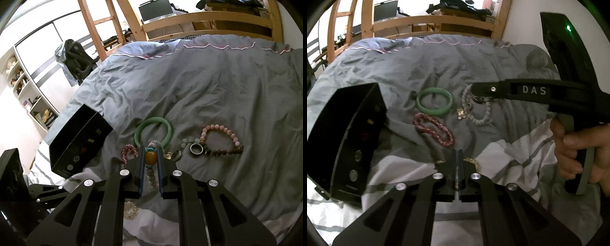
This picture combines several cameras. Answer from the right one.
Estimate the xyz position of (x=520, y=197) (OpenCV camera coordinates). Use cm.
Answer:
(3.8, 4.3, 5.4)

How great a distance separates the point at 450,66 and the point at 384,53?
0.325 meters

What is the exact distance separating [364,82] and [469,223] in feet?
1.173

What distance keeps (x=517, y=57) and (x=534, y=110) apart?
401mm

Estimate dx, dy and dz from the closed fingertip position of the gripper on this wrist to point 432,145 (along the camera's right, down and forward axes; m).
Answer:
(-0.037, -0.006, 0.036)

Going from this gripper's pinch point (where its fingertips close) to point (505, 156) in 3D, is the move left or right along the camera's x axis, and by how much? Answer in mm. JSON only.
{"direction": "right", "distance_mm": 64}

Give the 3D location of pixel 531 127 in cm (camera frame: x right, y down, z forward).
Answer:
(16.4, 0.3, 22.1)

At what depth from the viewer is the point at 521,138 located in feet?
0.658

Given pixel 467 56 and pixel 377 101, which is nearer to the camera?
pixel 377 101

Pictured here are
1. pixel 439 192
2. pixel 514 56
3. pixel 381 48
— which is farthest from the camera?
pixel 514 56

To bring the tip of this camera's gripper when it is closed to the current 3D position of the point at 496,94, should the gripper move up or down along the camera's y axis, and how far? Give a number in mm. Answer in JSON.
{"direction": "up", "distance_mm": 70}

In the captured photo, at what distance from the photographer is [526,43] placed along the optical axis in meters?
0.612

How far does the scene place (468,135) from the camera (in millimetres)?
194

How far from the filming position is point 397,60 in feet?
1.003

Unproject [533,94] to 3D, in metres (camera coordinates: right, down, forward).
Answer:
(0.056, -0.024, 0.071)

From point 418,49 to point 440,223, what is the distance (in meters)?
0.493

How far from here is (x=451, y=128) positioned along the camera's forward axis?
201mm

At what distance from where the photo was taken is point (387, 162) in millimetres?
116

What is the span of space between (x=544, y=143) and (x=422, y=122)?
0.815 ft

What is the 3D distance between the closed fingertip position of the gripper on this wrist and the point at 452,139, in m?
0.058

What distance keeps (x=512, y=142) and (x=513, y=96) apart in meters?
0.134

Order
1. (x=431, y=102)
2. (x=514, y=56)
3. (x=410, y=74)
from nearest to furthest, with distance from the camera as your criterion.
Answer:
1. (x=431, y=102)
2. (x=410, y=74)
3. (x=514, y=56)

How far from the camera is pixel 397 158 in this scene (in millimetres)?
126

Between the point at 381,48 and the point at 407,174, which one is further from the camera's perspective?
the point at 381,48

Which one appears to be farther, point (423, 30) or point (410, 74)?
point (423, 30)

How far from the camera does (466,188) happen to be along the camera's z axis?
0.072 meters

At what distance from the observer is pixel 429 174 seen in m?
0.127
